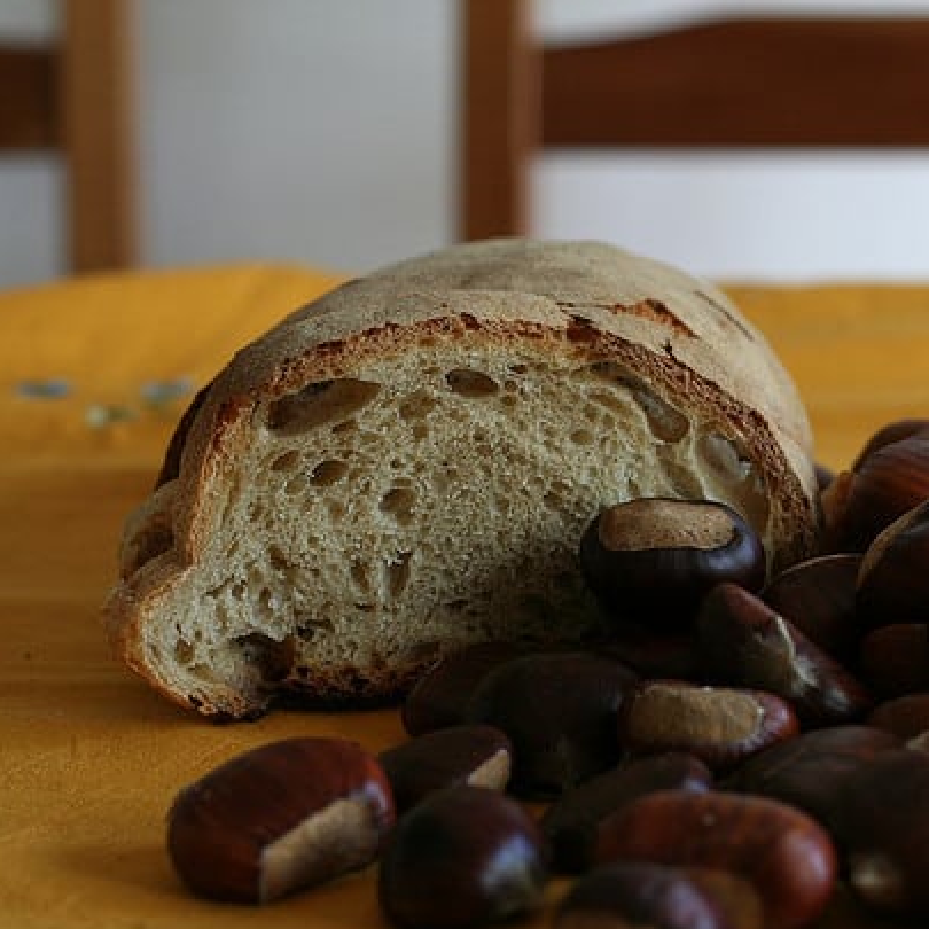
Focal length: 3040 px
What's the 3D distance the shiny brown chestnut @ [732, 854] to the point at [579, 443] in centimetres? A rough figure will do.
About 15 cm.

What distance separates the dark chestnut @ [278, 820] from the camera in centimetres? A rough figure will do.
About 45 cm.

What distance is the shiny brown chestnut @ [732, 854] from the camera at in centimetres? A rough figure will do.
About 42 cm.

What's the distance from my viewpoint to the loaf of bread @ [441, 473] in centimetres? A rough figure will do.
About 55 cm.

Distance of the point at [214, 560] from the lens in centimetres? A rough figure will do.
About 54 cm.

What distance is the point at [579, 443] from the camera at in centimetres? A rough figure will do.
About 56 cm.

